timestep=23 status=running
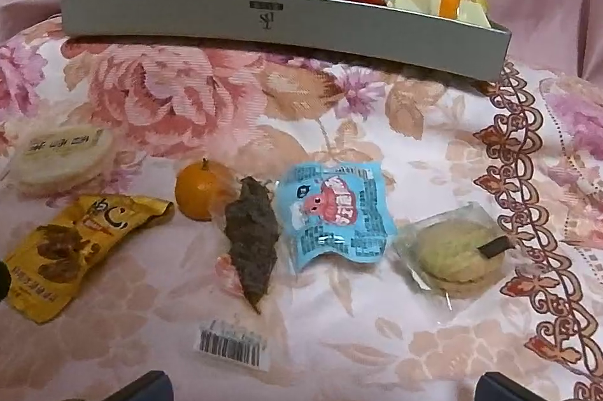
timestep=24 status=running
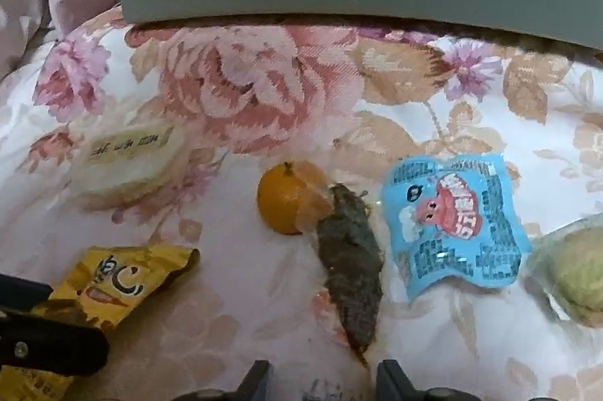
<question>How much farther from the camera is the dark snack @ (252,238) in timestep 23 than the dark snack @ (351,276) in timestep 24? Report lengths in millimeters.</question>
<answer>46 millimeters</answer>
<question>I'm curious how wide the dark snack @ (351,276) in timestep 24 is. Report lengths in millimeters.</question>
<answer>~24 millimeters</answer>
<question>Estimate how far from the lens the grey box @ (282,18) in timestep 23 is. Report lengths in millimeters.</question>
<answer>~283 millimeters</answer>
